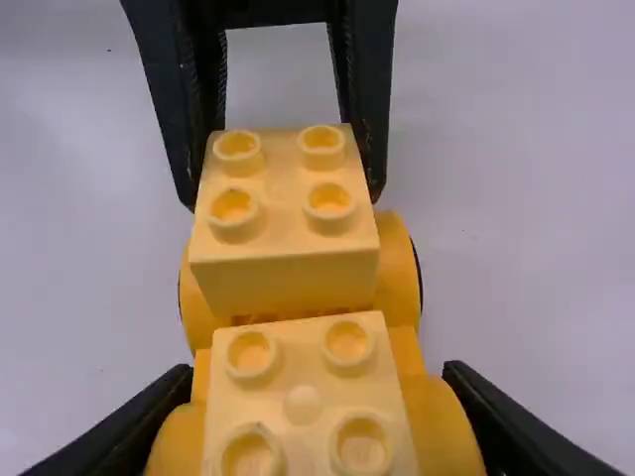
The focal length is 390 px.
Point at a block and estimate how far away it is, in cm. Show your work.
Pixel: (305, 401)
Edge pixels: (208, 393), (401, 393)
Size in pixels = 401 - 208 = 193 px
True size ≈ 3.2 cm
Distance = focal length × true size / size in pixels = 390 × 3.2 / 193 = 6.5 cm
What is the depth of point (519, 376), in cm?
10.4
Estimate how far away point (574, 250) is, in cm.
13.0
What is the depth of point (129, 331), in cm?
11.9
